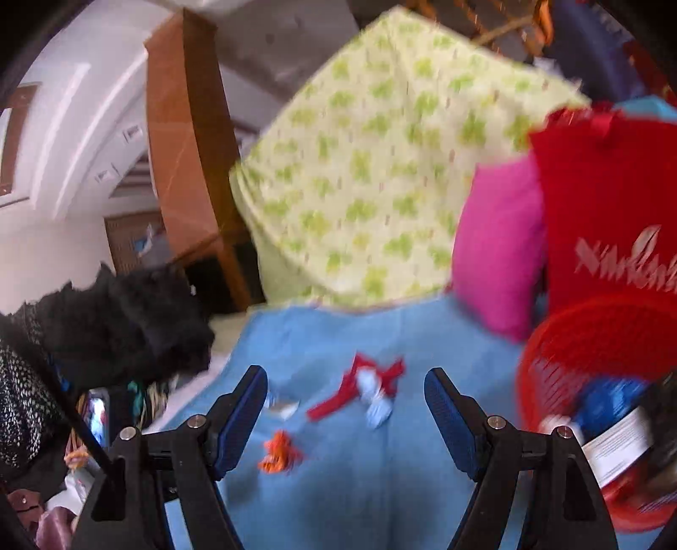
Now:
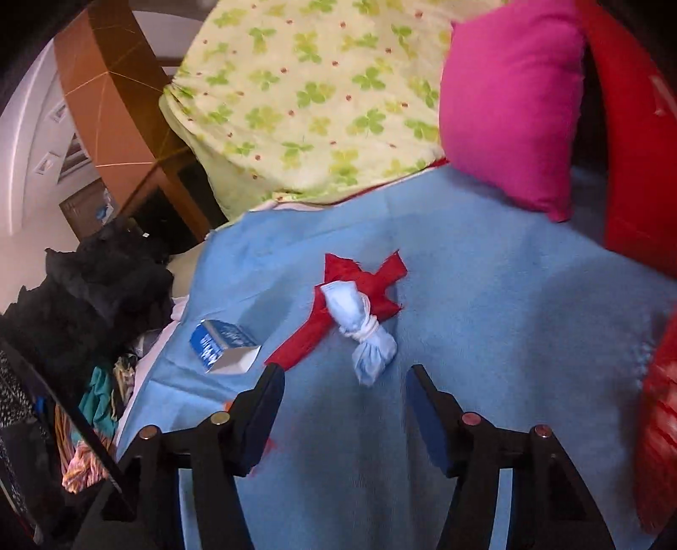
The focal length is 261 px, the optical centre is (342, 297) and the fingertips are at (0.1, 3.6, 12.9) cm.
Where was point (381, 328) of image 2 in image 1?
[385, 399]
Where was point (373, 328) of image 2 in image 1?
[381, 397]
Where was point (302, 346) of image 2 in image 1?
[330, 405]
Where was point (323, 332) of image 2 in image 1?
[347, 399]
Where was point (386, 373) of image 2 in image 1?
[384, 426]
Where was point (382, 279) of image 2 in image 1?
[391, 373]
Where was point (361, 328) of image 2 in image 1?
[375, 396]
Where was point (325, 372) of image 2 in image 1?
[345, 422]
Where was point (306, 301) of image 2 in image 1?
[337, 380]
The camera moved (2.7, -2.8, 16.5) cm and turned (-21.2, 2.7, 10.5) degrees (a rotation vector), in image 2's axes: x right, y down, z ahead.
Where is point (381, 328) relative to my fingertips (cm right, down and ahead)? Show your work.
Match in image 1: (385, 399)
Lens distortion: too large to triangulate
Depth ≈ 19.7 cm
Right of the camera = (x - centre x) * depth / focal length = (381 - 342) * 19.7 / 261 = 2.9 cm
Down from the camera = (y - centre y) * depth / focal length = (328 - 297) * 19.7 / 261 = 2.3 cm
Offset = (right, down, depth) - fingertips = (2.9, 2.3, 19.7) - (0.1, 3.6, 12.9) = (2.8, -1.3, 6.8) cm
If I closed now, would that point be between the fingertips? no
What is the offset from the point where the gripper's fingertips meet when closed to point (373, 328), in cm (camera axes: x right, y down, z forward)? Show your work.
Match in image 1: (381, 397)
Lens distortion: too large to triangulate
Depth ≈ 19.2 cm
Right of the camera = (x - centre x) * depth / focal length = (373 - 342) * 19.2 / 261 = 2.3 cm
Down from the camera = (y - centre y) * depth / focal length = (328 - 297) * 19.2 / 261 = 2.3 cm
Offset = (right, down, depth) - fingertips = (2.3, 2.3, 19.2) - (0.1, 3.6, 12.9) = (2.2, -1.3, 6.3) cm
If I closed now, would that point be between the fingertips? no
